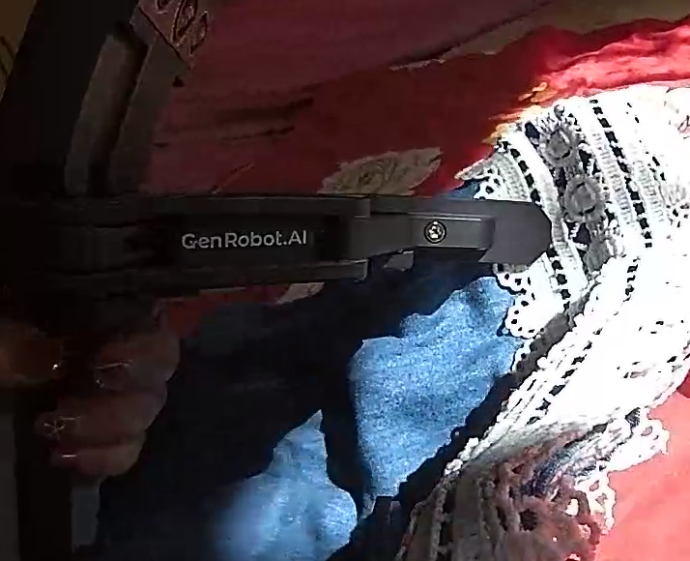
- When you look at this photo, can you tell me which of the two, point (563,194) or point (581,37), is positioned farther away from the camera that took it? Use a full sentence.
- Looking at point (563,194) and point (581,37), the one further back is point (581,37).
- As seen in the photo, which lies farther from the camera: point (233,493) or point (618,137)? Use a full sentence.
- Looking at point (233,493) and point (618,137), the one further back is point (233,493).
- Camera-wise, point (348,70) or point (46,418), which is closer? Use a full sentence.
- Comparing how far point (348,70) and point (46,418) are from the camera, the nearer is point (46,418).
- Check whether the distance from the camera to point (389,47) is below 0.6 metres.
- No
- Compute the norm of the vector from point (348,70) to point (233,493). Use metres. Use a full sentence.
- A straight line from point (348,70) to point (233,493) would be 0.758 metres long.
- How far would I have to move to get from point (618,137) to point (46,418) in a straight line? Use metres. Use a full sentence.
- The real-world distance between point (618,137) and point (46,418) is approximately 0.185 metres.
